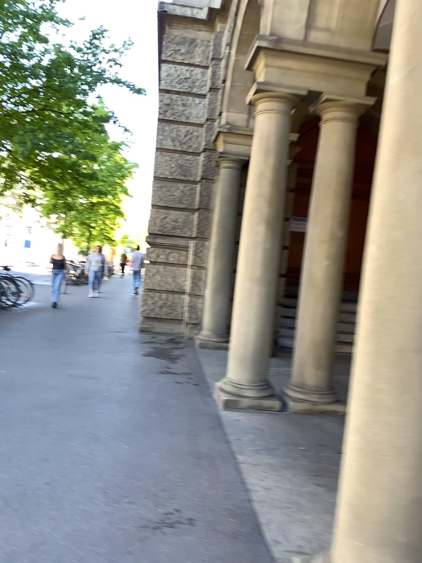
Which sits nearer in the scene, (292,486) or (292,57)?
(292,486)

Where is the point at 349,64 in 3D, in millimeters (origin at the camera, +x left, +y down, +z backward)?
(-1337, -2099, -4574)

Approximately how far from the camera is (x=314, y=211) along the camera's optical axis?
468 centimetres

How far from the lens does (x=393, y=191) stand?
5.62 feet

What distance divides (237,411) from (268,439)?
0.67 meters

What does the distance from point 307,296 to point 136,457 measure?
7.66 feet

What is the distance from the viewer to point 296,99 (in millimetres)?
4715

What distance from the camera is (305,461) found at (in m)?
3.43

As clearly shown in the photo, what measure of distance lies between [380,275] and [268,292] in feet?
9.58

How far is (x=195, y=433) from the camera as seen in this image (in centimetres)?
384

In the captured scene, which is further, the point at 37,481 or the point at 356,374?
the point at 37,481

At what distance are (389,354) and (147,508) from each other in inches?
69.1

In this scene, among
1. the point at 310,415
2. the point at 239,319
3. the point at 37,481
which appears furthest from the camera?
the point at 239,319

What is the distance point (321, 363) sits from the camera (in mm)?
4727

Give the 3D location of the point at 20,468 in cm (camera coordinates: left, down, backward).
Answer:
(125, 122, -305)

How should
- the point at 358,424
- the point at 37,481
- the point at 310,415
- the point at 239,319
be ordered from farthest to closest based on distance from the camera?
the point at 239,319, the point at 310,415, the point at 37,481, the point at 358,424

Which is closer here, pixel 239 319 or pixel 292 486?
pixel 292 486

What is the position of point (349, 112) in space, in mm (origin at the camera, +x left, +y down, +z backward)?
(-1374, -1674, -4699)

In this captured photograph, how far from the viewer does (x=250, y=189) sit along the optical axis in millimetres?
4590

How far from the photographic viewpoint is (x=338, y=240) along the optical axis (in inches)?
186

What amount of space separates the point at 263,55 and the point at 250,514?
3.93 m

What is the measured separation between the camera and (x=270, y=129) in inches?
181

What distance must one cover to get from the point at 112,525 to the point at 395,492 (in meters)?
1.54
